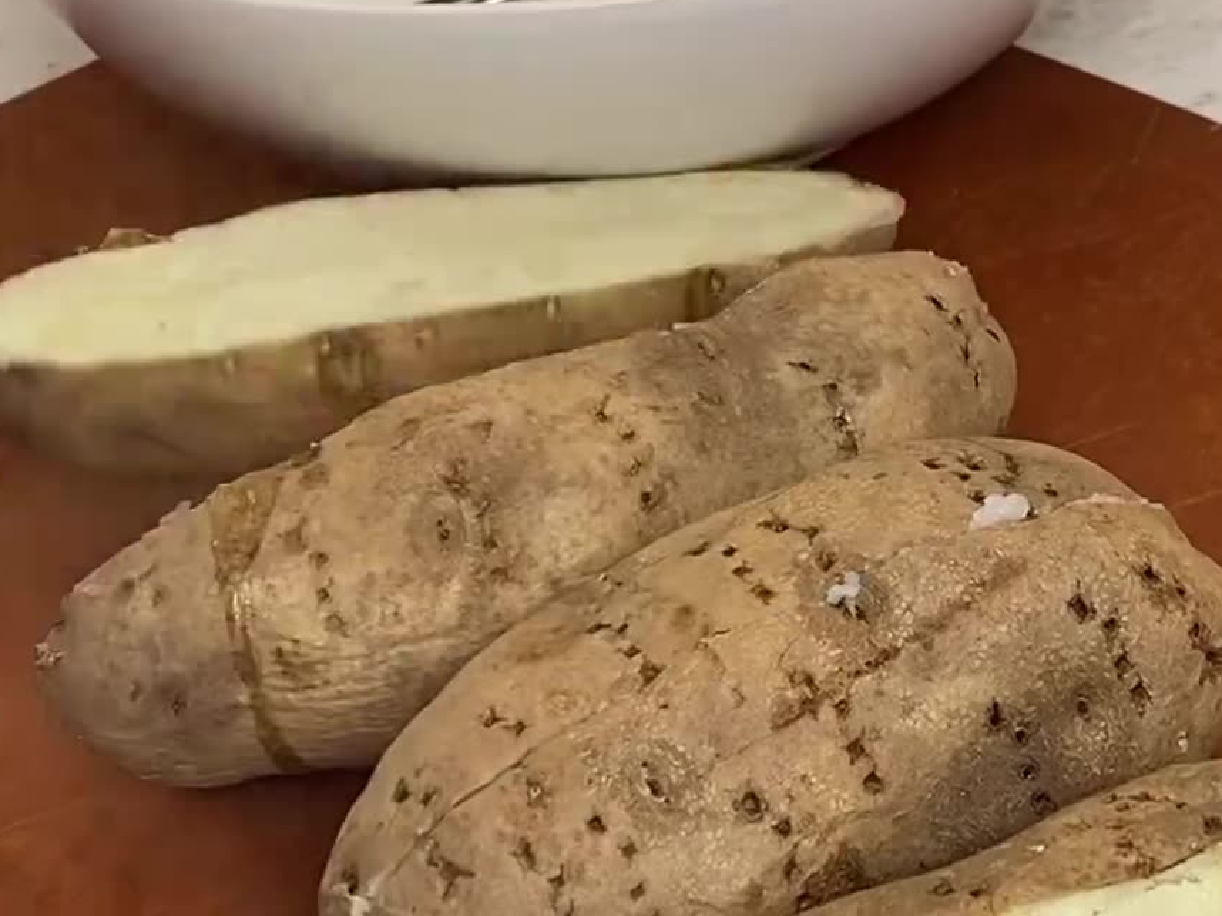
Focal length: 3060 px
How far back from the lens is the brown potato skin seen at column 492, row 517?
=> 54.1 cm.
What is the maximum extent of the brown potato skin seen at column 492, row 517?
=> 17.8 cm.
